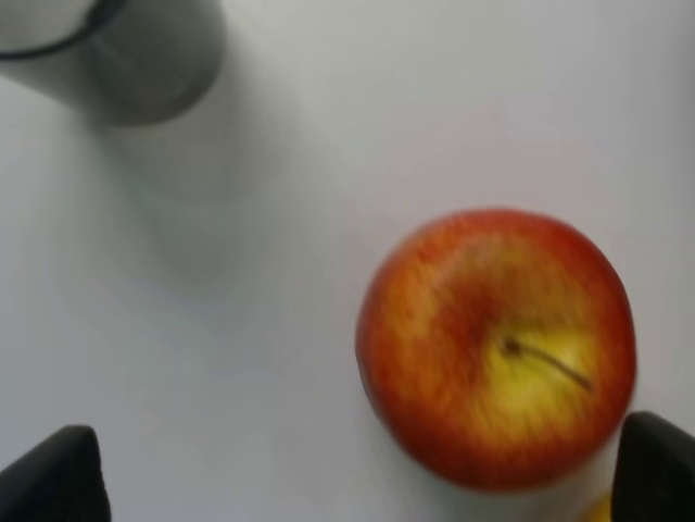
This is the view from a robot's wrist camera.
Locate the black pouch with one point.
I can't tell, because I don't see any black pouch.
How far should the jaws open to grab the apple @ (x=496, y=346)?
2.8 inches
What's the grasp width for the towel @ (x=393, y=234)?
I don't see any towel in this image.
